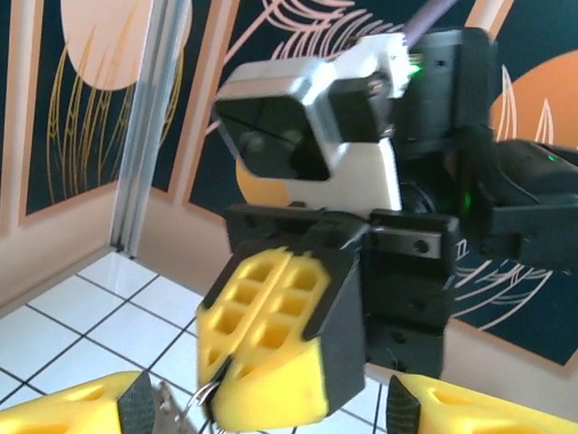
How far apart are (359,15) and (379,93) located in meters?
0.534

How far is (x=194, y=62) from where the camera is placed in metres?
0.713

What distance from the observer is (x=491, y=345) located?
28.59 inches

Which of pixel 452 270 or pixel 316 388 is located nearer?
pixel 316 388

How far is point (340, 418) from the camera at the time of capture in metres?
0.604

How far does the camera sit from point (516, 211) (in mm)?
231

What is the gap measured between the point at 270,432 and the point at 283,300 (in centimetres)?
45.0

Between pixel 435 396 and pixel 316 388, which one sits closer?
pixel 435 396

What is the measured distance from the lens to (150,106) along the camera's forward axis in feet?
2.402

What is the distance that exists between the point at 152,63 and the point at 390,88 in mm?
627

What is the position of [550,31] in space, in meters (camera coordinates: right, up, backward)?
(0.323, 0.230, -0.582)

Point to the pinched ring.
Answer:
(202,402)

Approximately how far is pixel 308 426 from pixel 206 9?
61.1cm

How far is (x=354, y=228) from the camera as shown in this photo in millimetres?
178

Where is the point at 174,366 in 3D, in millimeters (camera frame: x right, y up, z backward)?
(-153, -199, -588)

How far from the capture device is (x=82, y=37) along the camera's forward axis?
0.556m

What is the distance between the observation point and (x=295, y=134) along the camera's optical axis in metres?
0.164

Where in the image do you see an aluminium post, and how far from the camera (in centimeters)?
(145, 114), 73.7 centimeters
